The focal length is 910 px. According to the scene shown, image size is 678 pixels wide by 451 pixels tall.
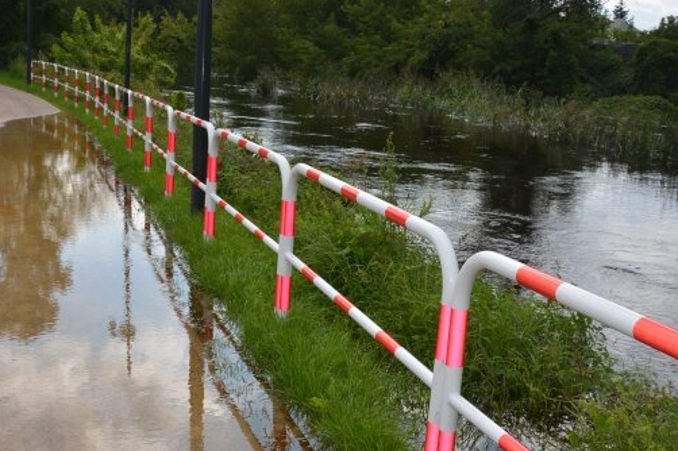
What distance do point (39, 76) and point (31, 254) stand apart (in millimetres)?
27938

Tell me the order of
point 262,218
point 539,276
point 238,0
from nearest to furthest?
point 539,276 < point 262,218 < point 238,0

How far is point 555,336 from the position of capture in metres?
6.24

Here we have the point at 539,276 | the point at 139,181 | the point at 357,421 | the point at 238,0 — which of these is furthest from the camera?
the point at 238,0

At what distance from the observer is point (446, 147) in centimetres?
2385

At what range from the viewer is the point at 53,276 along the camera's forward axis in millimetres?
7171

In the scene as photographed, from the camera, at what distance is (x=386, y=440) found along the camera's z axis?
4141 millimetres

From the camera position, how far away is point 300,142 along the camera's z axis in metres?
23.3

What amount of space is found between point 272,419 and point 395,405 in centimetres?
66

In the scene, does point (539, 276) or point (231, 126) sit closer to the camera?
point (539, 276)

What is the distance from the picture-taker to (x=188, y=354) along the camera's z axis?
5.53 meters

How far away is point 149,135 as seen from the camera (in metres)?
12.5

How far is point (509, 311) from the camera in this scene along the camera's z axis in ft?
21.1

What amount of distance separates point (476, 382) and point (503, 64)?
39786mm

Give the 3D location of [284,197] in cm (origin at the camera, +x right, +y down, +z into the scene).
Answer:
(-35, -18, 585)

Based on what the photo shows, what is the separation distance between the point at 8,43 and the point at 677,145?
1438 inches

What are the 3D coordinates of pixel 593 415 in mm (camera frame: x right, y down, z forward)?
(1229, 914, 4482)

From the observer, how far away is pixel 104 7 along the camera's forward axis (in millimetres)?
62272

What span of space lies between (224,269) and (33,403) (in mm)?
2639

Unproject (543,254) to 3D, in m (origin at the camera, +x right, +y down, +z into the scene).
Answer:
(2.59, 0.36, 11.66)

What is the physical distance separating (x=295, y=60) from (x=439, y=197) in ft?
149

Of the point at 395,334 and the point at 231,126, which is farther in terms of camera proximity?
the point at 231,126

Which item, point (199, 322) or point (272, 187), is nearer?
point (199, 322)
